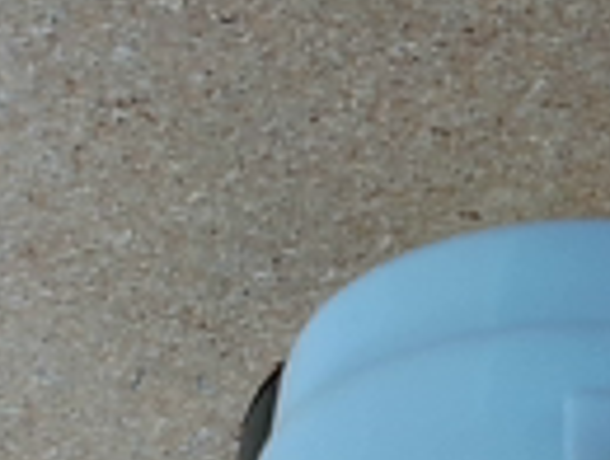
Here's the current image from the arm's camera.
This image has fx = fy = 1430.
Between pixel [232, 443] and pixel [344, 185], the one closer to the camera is pixel [344, 185].
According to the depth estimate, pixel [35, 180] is 28 cm from the camera.
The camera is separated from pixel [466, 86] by 26 cm.
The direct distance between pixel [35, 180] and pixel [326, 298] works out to 6 cm.
